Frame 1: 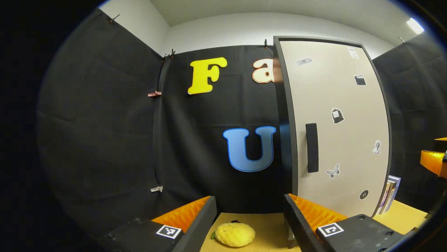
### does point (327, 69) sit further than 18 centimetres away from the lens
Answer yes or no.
yes

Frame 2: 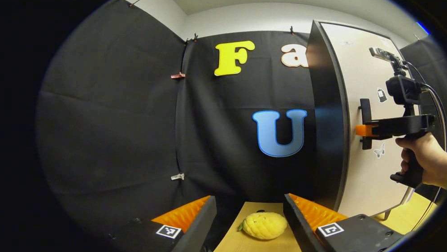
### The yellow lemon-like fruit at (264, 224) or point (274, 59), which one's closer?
the yellow lemon-like fruit at (264, 224)

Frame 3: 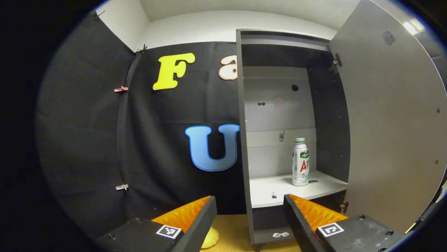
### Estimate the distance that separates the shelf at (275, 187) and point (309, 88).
approx. 56.5 centimetres

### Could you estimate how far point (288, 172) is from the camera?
approx. 59.3 centimetres

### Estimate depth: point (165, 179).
approx. 79.0 centimetres

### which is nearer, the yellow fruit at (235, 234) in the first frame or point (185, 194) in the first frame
the yellow fruit at (235, 234) in the first frame

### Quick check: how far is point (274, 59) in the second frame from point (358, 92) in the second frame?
approx. 67.6 centimetres

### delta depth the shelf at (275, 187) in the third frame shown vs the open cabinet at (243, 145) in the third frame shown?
approx. 12.2 centimetres

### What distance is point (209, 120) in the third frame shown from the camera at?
approx. 84.6 centimetres

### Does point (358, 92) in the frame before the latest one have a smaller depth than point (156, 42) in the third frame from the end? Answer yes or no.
yes

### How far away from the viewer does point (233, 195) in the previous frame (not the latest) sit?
approx. 81.9 centimetres

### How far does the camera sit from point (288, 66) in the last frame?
approx. 60.6 centimetres

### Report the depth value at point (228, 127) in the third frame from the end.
approx. 87.1 centimetres

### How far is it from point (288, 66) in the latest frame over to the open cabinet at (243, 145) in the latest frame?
approx. 54.6 centimetres

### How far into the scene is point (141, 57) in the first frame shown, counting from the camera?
approx. 72.4 centimetres

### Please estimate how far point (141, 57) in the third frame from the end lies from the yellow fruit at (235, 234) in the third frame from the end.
approx. 118.8 centimetres

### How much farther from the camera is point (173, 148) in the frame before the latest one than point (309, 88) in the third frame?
18.7 centimetres

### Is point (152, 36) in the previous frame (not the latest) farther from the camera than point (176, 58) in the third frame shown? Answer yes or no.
no

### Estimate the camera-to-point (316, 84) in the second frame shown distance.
approx. 47.9 centimetres

